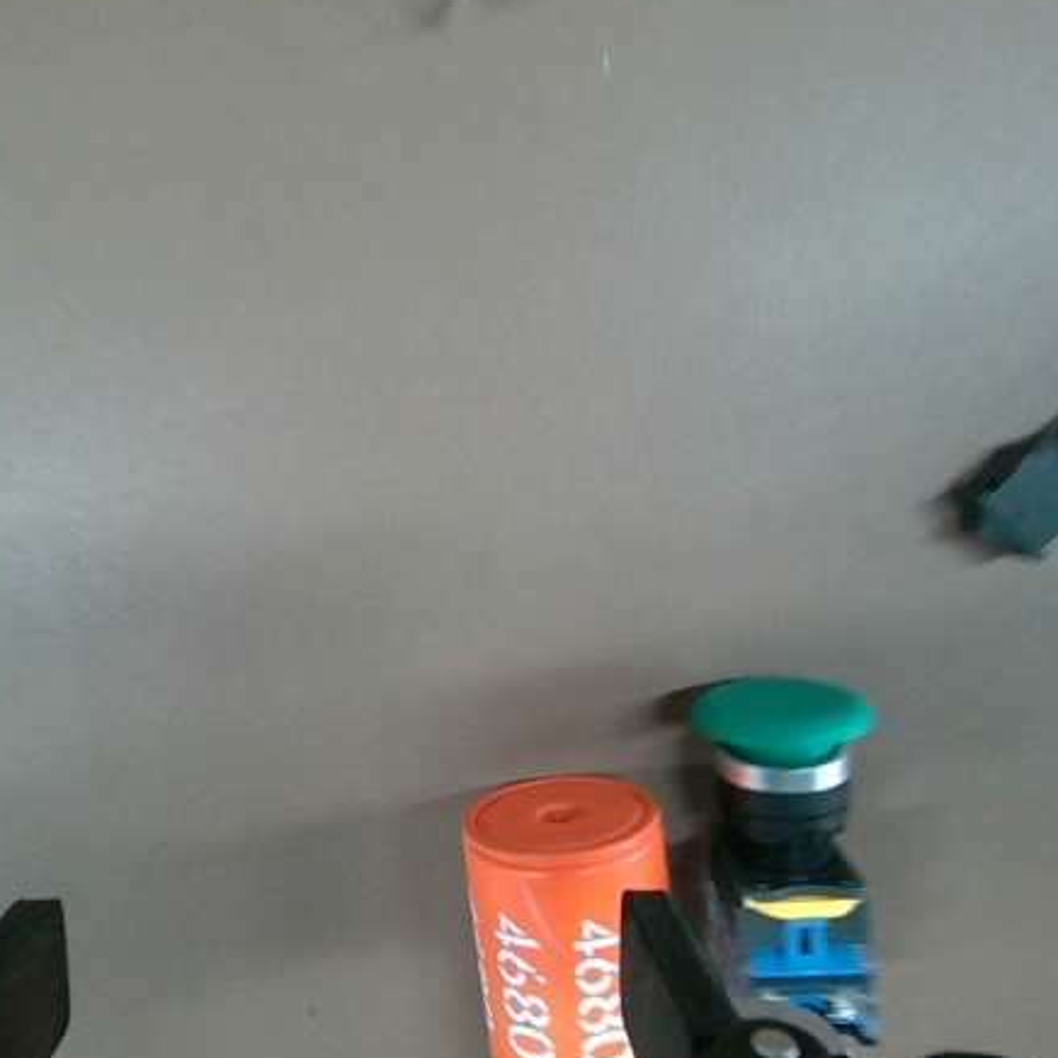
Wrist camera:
Query: Report the depth value at the orange cylinder.
Result: 20.8 cm
Query: How big is the green-capped button along its longest side?
Result: 3.8 cm
Query: Guess how far the green-capped button is from the lens.
Result: 20.9 cm
